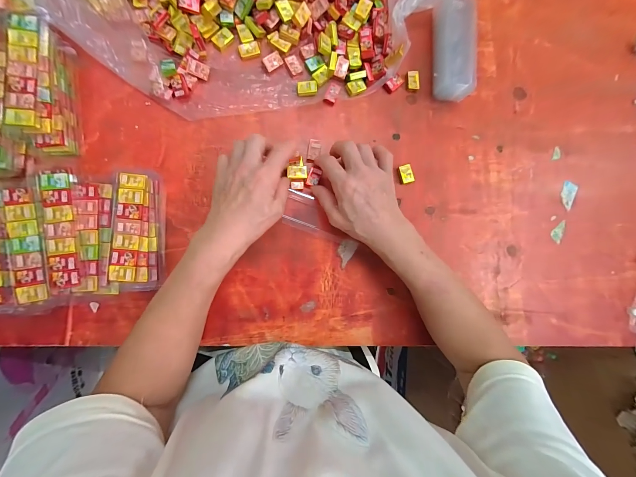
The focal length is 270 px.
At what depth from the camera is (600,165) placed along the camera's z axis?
436 millimetres

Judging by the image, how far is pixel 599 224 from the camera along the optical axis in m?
0.439

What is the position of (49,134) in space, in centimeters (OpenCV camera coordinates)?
(-29.5, -11.4, 30.0)

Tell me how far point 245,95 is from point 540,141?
0.450 metres

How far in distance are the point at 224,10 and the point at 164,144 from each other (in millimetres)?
188

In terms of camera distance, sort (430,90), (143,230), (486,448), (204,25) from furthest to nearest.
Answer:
(430,90), (204,25), (143,230), (486,448)

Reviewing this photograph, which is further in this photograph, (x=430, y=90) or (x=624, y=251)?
(x=624, y=251)

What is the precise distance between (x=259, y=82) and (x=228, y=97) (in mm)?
48

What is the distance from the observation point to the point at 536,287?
1.366 feet

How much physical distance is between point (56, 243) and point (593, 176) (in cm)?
72.8

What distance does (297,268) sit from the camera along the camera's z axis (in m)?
0.364

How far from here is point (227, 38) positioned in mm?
355

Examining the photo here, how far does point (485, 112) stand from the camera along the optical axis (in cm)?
41.9

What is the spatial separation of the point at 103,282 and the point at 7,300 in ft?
0.283

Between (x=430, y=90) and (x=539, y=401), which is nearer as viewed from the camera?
(x=539, y=401)

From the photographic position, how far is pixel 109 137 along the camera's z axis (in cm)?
33.9

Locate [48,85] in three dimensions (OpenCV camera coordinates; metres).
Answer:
(-0.297, -0.168, 0.302)

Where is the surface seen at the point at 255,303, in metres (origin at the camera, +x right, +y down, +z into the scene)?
(-0.081, 0.084, 0.354)

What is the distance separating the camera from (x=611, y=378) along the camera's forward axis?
0.602 m

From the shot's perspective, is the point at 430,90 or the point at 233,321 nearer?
the point at 233,321

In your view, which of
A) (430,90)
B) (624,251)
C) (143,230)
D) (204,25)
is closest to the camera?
(143,230)

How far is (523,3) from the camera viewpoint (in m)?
0.436

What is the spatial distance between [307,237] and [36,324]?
33.1cm
